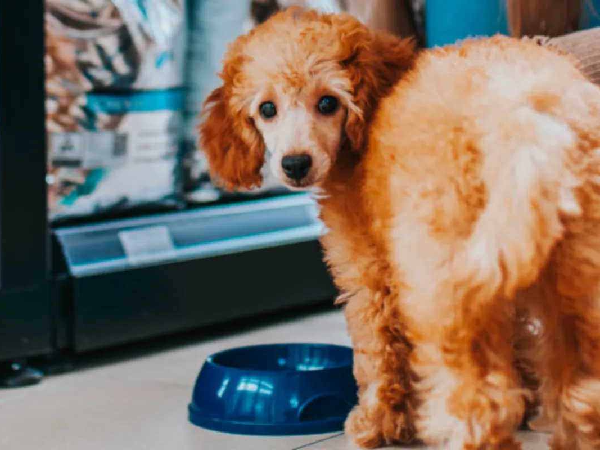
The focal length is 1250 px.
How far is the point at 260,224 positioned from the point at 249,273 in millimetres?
117

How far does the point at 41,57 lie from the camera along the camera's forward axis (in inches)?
70.6

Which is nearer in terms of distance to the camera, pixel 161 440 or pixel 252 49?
pixel 252 49

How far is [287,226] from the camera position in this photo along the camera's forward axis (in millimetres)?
2324

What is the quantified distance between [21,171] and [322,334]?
0.65 meters

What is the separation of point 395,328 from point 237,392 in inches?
9.9

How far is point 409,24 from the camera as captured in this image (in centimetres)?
155

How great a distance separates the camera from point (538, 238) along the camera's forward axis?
990mm

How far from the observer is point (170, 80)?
2.09m

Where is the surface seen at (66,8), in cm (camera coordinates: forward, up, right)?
(190, 33, -36)

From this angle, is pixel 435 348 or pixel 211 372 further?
pixel 211 372

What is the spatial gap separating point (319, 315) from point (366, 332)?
41.6 inches

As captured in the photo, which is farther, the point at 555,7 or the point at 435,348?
the point at 555,7

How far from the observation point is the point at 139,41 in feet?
6.62

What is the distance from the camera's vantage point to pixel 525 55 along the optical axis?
112 cm

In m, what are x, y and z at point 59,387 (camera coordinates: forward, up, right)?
(1.81, -0.24, -0.35)

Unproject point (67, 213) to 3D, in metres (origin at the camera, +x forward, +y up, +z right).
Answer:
(1.97, 0.02, -0.37)

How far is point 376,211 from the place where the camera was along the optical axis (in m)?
1.17

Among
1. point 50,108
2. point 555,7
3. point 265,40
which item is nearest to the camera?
point 265,40

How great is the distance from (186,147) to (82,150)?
0.26m

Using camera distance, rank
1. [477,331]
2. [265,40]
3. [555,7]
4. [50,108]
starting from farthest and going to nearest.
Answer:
[50,108], [555,7], [265,40], [477,331]

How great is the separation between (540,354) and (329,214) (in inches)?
11.8

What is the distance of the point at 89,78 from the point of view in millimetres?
1958
